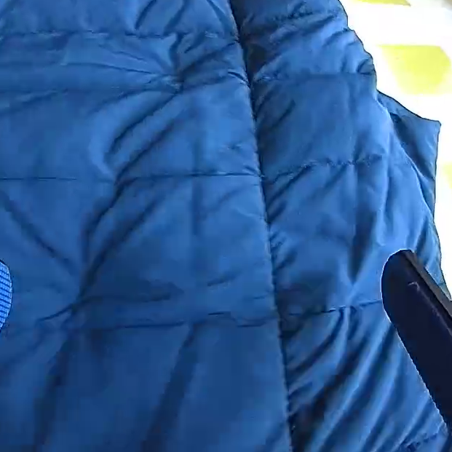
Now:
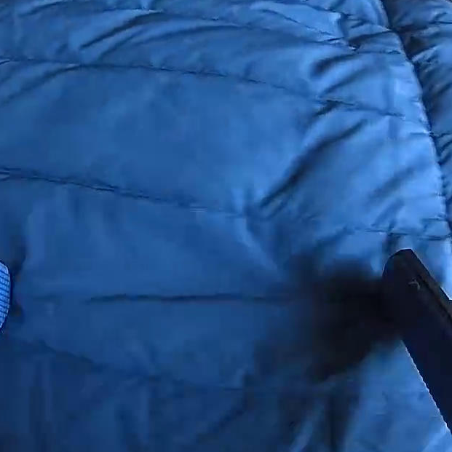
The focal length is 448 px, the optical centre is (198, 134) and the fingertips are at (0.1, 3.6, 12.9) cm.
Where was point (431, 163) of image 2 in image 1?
[256, 224]
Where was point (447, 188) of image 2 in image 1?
[278, 252]
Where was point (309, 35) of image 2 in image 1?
[129, 81]
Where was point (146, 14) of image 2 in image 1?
out of view
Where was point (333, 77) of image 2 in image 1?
[134, 137]
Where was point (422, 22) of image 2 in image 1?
[275, 19]
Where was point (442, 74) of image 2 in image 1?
[282, 95]
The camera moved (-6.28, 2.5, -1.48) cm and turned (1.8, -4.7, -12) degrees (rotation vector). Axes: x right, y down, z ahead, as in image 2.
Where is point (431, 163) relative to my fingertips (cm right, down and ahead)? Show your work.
Same point in image 1: (256, 224)
Lens distortion: too large to triangulate
Depth: about 14.8 cm
Right of the camera: about 8.5 cm
Down from the camera: about 1.1 cm
From the fingertips = (right, down, depth) - fingertips = (8.5, 1.1, 14.8) - (0.1, 3.6, 12.9) = (8.4, -2.5, 1.9) cm
Between the fingers? no
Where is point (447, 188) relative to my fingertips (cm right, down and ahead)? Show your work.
Same point in image 1: (278, 252)
Lens distortion: too large to triangulate
Depth: about 14.1 cm
Right of the camera: about 8.9 cm
Down from the camera: about 1.9 cm
From the fingertips = (right, down, depth) - fingertips = (8.9, 1.9, 14.1) - (0.1, 3.6, 12.9) = (8.8, -1.7, 1.2) cm
Between the fingers? no
